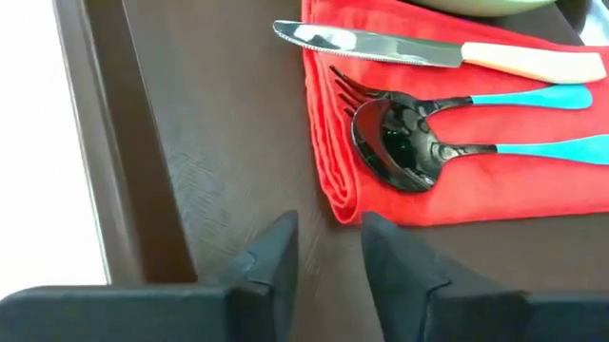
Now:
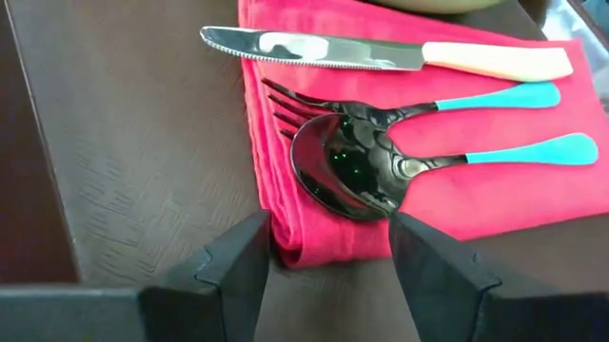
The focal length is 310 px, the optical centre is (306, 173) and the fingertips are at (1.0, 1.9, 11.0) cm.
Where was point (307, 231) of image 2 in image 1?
[361, 193]
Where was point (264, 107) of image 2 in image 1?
[323, 91]
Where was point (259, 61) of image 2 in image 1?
[320, 52]
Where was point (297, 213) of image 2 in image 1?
[352, 177]
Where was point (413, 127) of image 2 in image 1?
[449, 117]
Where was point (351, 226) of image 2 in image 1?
[395, 194]
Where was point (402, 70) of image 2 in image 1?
[442, 67]
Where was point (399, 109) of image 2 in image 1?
[435, 101]
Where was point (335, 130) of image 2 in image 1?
[386, 113]
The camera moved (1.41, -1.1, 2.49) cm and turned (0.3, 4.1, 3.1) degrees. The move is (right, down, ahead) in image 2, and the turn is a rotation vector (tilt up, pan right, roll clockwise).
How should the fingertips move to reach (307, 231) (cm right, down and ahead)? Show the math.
Same point in image 1: (361, 193)
Lens distortion: small
Corrected for the turn = (361, 193) rotated by (-0.3, -4.1, -3.1) degrees = (339, 192)
Shift in y = 192 - 231 = -39 px
Pixels from centre = 192 - 173 = 19 px
Depth = (focal length · move down - pixels from centre · move ahead) / shift = (310 · (-1.1) - 19 · 2.49) / (-39) = (-341 - 47.31) / (-39) = -388.31 / (-39) = 10.0 cm
Right of the camera = (x - centre x) · depth / focal length = (307 - 306) · 10.0 / 310 = 0.0 cm
Down from the camera = (y - centre y) · depth / focal length = (231 - 173) · 10.0 / 310 = 1.9 cm
Offset = (right, down, depth) - fingertips = (0.0, 1.9, 10.0) - (1.0, 1.9, 11.0) = (-1.0, 0.0, -1.0) cm
Would the fingertips close on that exact spot? yes
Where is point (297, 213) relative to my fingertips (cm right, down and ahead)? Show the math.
Same point in image 1: (352, 177)
Lens distortion: small
Corrected for the turn = (352, 177) rotated by (-0.3, -4.1, -3.1) degrees = (330, 177)
Shift in y = 177 - 213 = -36 px
Pixels from centre = 177 - 173 = 4 px
Depth = (focal length · move down - pixels from centre · move ahead) / shift = (310 · (-1.1) - 4 · 2.49) / (-36) = (-341 - 9.96) / (-36) = -350.96 / (-36) = 9.7 cm
Right of the camera = (x - centre x) · depth / focal length = (297 - 306) · 9.7 / 310 = -0.3 cm
Down from the camera = (y - centre y) · depth / focal length = (213 - 173) · 9.7 / 310 = 1.3 cm
Offset = (right, down, depth) - fingertips = (-0.3, 1.3, 9.7) - (1.0, 1.9, 11.0) = (-1.3, -0.6, -1.3) cm
Would the fingertips close on that exact spot? maybe
